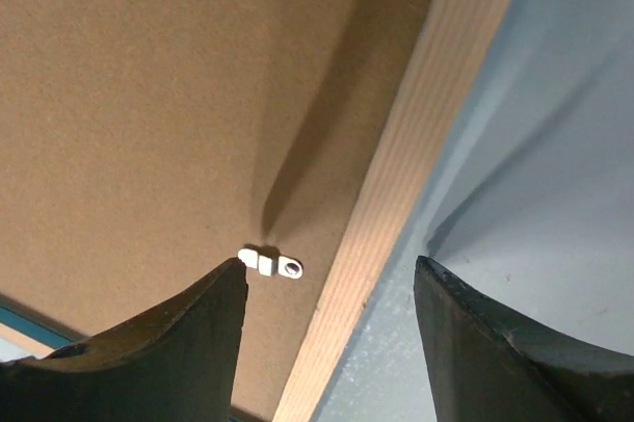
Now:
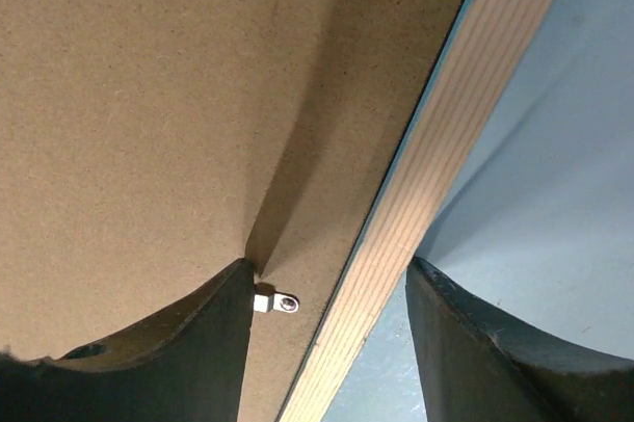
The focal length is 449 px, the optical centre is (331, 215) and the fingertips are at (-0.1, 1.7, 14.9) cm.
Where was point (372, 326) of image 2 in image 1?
[371, 291]
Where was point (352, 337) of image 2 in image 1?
[352, 301]
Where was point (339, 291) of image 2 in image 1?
[336, 262]
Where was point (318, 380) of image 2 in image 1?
[320, 348]
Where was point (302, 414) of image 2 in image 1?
[306, 383]
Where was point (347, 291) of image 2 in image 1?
[343, 262]
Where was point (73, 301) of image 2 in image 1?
[97, 259]
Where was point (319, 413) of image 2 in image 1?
[322, 383]
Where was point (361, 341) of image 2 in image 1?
[360, 306]
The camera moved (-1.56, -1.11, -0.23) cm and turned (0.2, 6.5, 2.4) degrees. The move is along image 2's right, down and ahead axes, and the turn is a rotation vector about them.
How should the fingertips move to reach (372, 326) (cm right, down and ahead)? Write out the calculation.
In image 1: (371, 291)
Lens distortion: small
Without the rotation = (371, 291) rotated by (-0.2, -6.5, -2.4) degrees = (323, 292)
Disparity in x = 323 - 372 = -49 px
Pixels from centre = 323 - 331 = -8 px
Depth = (focal length * move right - pixels from centre * move ahead) / disparity = (449 * (-1.56) - (-8) * (-0.23)) / (-49) = (-700.44 - 1.84) / (-49) = -702.28 / (-49) = 14.3 cm
Right of the camera = (x - centre x) * depth / focal length = (372 - 331) * 14.3 / 449 = 1.3 cm
Down from the camera = (y - centre y) * depth / focal length = (326 - 215) * 14.3 / 449 = 3.5 cm
Offset = (right, down, depth) - fingertips = (1.3, 3.5, 14.3) - (-0.1, 1.7, 14.9) = (1.4, 1.8, -0.6) cm
Is that point where the fingertips would close? yes
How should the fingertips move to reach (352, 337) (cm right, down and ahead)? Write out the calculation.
In image 1: (352, 301)
Lens distortion: small
Without the rotation = (352, 301) rotated by (-0.2, -6.5, -2.4) degrees = (305, 303)
Disparity in x = 305 - 352 = -47 px
Pixels from centre = 305 - 331 = -26 px
Depth = (focal length * move right - pixels from centre * move ahead) / disparity = (449 * (-1.56) - (-26) * (-0.23)) / (-47) = (-700.44 - 5.98) / (-47) = -706.42 / (-47) = 15.0 cm
Right of the camera = (x - centre x) * depth / focal length = (352 - 331) * 15.0 / 449 = 0.7 cm
Down from the camera = (y - centre y) * depth / focal length = (337 - 215) * 15.0 / 449 = 4.1 cm
Offset = (right, down, depth) - fingertips = (0.7, 4.1, 15.0) - (-0.1, 1.7, 14.9) = (0.8, 2.4, 0.1) cm
Is that point where the fingertips would close? maybe
